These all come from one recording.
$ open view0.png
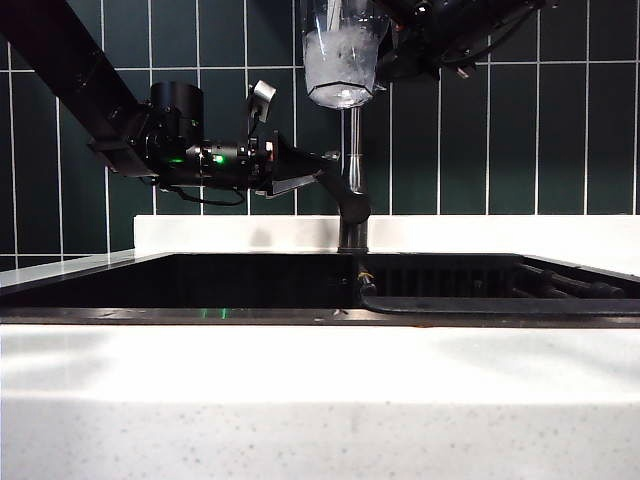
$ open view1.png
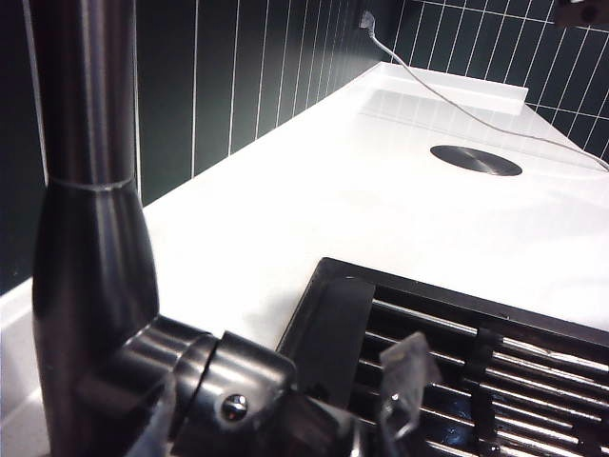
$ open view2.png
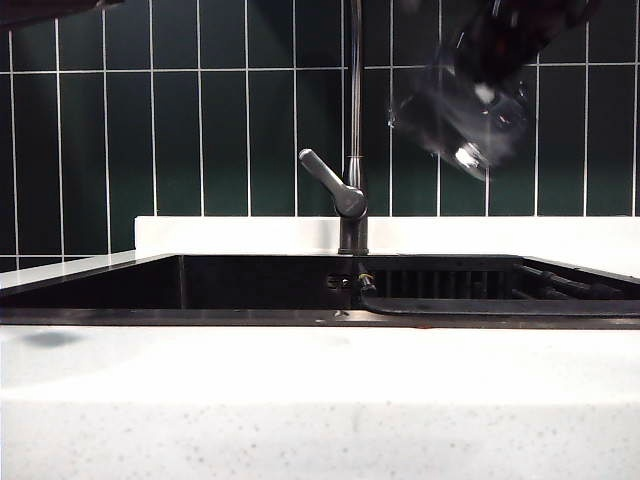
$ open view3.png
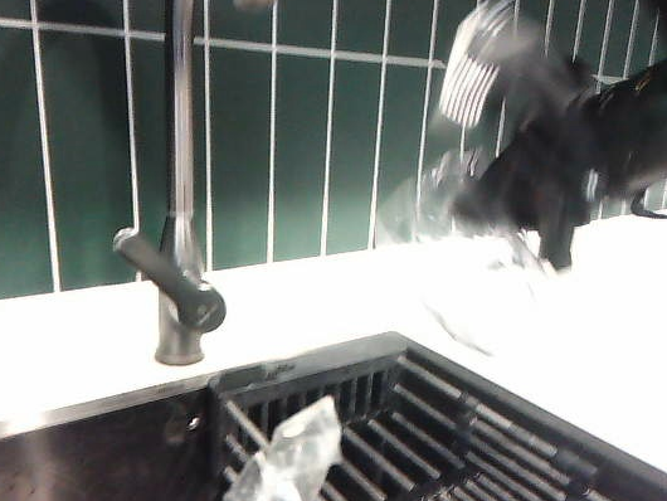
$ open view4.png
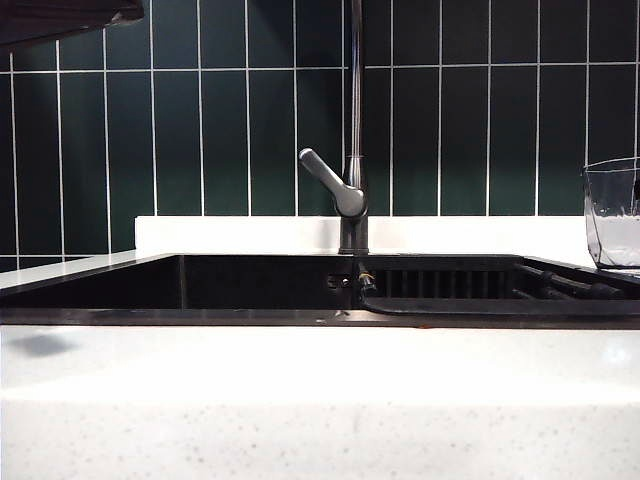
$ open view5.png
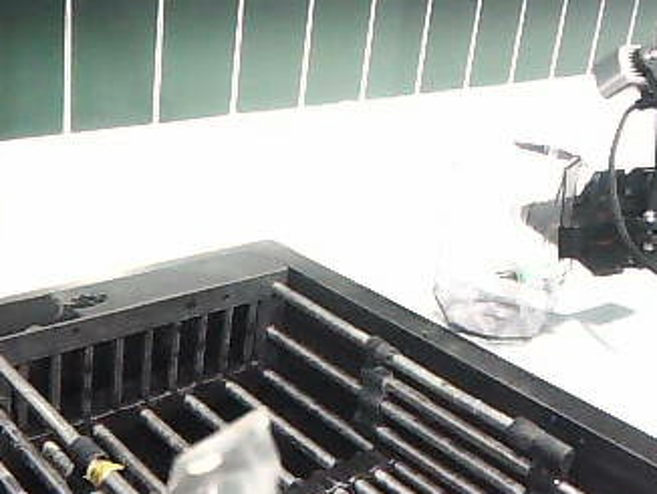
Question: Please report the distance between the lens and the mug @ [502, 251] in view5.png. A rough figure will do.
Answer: About 0.52 metres

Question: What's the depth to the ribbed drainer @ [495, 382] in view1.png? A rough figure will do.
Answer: About 0.35 metres

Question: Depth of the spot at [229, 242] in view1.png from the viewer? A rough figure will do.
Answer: About 0.40 metres

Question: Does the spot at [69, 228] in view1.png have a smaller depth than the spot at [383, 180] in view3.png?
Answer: Yes

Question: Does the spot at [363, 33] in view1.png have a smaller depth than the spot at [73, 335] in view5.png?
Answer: No

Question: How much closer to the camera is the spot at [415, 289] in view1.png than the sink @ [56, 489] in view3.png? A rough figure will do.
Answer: 0.06 metres

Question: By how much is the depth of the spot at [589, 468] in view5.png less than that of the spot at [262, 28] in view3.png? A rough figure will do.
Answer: 0.14 metres

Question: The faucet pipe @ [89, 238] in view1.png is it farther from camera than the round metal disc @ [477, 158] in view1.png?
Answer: No

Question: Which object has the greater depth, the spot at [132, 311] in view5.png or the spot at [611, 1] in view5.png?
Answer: The spot at [611, 1] in view5.png

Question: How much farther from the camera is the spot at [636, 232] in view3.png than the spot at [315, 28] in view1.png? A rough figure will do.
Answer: 0.42 metres

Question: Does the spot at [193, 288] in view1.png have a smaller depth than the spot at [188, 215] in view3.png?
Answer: Yes

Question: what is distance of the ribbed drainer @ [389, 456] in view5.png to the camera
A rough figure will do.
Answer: About 0.53 metres

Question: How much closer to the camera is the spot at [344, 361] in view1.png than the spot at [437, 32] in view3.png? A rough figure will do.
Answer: 0.46 metres

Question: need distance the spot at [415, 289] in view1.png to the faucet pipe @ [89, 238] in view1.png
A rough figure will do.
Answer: About 0.29 metres

